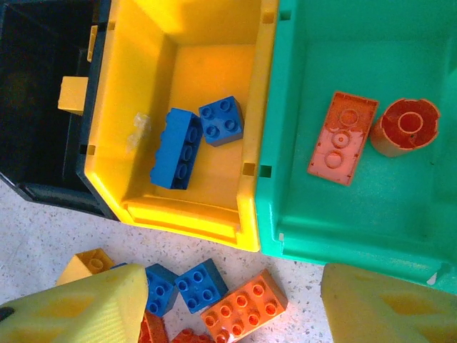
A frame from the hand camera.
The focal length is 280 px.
Up or down from the gripper's aim in the wrist cam: how far to the orange brick at (x=259, y=300), in cm?

Down by 10.7 cm.

how far is the blue brick at (x=181, y=136) off the gripper centerline, left or right, in cm?

Left by 4.0 cm.

Looking at this wrist-camera photo, should the end effector go up or down to be pointed right at the yellow bin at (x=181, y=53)?

Up.

Would the hand remain short of the orange brick at (x=259, y=300) following a 4.6 cm forward move along its axis?

Yes.

From the wrist camera, does the yellow bin show up left or right of the gripper?

Left.

What advance is still needed to bring the fingertips level with the yellow bin, in cm?

21.6 cm.

